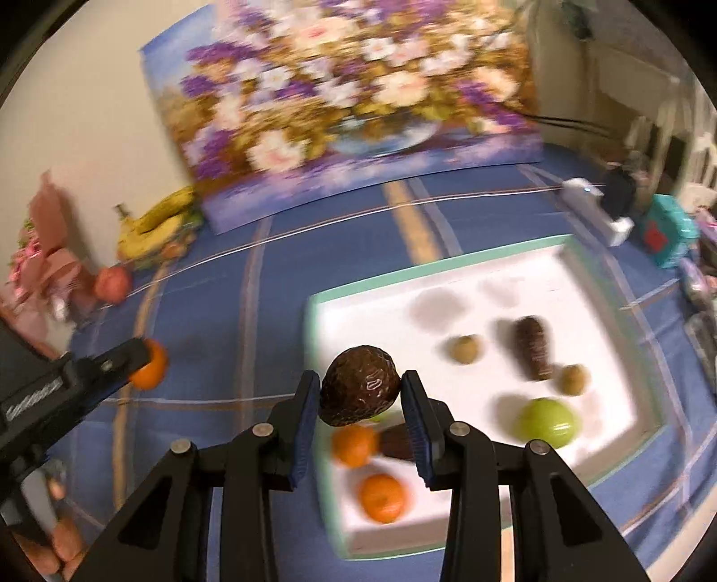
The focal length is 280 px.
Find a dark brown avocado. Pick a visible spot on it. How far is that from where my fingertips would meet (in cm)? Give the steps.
Where the fingertips would meet: pixel (359, 383), depth ≈ 12.9 cm
Dark brown avocado: pixel (360, 383), depth ≈ 11.0 cm
Ahead = object depth - fingertip depth = 11.0 - 12.9 = -1.9 cm
Right of the fingertips ≈ 0.0 cm
Down from the fingertips ≈ -0.5 cm
Distance = √(ahead² + right² + down²) = √((-1.9)² + 0.0² + (-0.5)²) = 2.0 cm
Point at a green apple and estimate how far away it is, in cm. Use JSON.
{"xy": [547, 423], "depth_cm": 14.2}
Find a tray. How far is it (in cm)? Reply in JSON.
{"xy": [445, 265], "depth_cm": 24.8}
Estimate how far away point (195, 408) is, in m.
0.246
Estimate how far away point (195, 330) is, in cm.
30.6
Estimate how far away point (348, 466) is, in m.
0.171
